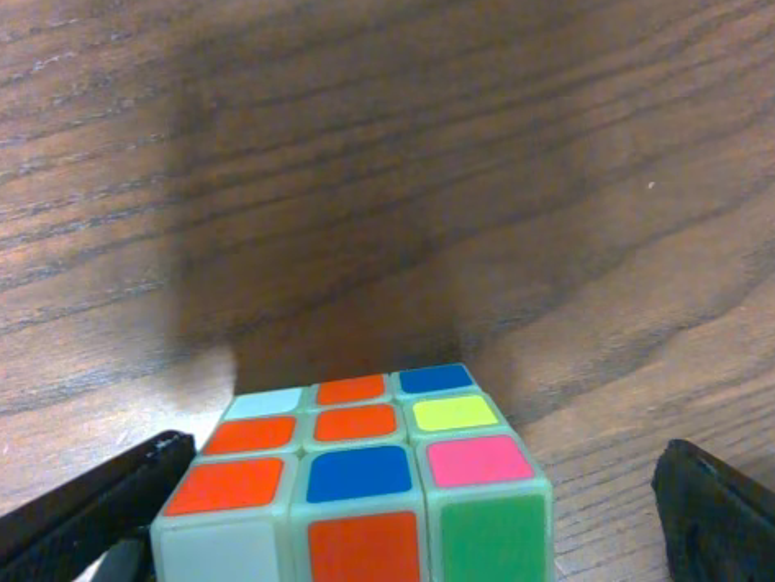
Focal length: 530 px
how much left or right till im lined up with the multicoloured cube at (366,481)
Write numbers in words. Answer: Left by eight millimetres
